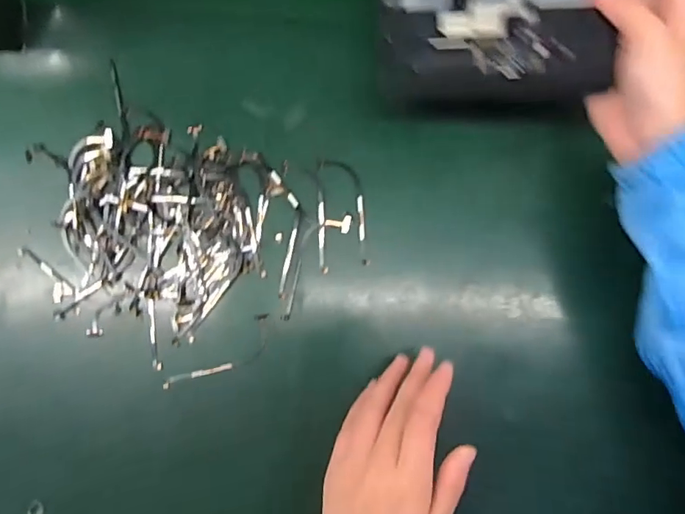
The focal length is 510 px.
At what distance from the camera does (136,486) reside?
351 millimetres

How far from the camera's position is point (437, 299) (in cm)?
37.8

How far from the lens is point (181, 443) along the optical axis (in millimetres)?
355

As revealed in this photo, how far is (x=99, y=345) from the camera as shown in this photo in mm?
366

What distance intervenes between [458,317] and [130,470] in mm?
260

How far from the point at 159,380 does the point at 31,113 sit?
0.223 metres

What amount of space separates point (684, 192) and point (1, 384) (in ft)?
1.507

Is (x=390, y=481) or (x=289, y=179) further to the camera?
(x=289, y=179)

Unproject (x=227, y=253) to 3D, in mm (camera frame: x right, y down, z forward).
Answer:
(-85, -2, 377)

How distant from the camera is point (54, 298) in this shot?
369 mm

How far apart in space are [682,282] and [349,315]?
0.210 meters

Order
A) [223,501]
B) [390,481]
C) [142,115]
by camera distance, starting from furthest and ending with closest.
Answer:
[142,115] > [223,501] > [390,481]

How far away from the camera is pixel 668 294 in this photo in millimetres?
309

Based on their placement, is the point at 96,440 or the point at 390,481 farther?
the point at 96,440

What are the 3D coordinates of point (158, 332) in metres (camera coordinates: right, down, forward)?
(-0.134, 0.055, 0.368)

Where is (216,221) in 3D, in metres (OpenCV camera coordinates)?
(-0.093, -0.026, 0.378)

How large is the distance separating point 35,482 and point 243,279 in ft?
0.669

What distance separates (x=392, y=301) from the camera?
0.377m

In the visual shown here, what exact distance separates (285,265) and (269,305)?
0.032 meters

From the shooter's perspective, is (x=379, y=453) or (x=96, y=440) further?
(x=96, y=440)

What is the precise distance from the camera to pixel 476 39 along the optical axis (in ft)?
1.068

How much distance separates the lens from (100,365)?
1.194ft

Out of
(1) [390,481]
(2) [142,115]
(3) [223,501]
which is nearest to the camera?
(1) [390,481]
